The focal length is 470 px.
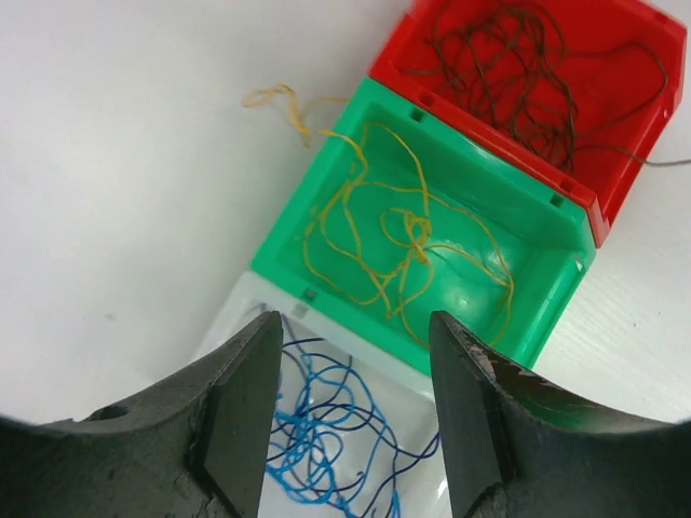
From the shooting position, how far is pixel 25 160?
31.8 centimetres

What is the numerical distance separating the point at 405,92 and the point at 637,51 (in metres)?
0.150

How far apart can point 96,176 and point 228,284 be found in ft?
0.377

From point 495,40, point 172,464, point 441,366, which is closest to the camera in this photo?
point 172,464

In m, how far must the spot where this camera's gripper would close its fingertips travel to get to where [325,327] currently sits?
0.096

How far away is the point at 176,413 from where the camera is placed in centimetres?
7.1

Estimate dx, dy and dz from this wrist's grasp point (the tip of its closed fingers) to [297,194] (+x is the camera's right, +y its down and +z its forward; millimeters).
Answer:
(-28, -52, 96)

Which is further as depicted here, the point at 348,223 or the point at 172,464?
the point at 348,223

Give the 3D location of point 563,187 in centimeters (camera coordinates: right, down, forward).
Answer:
(11.8, -3.9, 24.8)

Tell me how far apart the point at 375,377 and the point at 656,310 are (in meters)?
0.211

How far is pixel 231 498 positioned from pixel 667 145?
37.8 cm

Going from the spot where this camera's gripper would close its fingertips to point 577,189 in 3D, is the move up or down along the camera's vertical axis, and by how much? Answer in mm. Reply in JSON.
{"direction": "up", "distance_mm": 57}

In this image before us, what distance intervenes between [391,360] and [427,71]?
0.182 meters

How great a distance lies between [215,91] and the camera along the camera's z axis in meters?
0.323

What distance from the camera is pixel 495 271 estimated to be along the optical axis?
0.321m

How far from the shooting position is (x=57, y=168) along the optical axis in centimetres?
31.9

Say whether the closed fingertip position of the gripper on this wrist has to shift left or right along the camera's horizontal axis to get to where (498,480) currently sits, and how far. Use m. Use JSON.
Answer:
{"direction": "right", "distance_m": 0.022}

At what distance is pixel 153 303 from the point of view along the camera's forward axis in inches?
12.50

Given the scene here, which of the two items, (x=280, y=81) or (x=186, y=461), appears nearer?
(x=186, y=461)

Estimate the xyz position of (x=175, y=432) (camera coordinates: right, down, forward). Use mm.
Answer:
(-23, 24, 64)

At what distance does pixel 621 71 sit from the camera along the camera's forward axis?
290 millimetres

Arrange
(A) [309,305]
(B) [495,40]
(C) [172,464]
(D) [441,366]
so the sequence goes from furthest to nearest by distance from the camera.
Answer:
(B) [495,40] > (A) [309,305] > (D) [441,366] > (C) [172,464]

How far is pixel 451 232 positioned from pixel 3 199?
0.303 meters

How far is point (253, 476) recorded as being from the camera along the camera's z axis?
107mm

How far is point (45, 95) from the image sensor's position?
0.320 m

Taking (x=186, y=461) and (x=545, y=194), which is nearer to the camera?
(x=186, y=461)

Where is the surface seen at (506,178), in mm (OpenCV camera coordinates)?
(87, -43, 248)
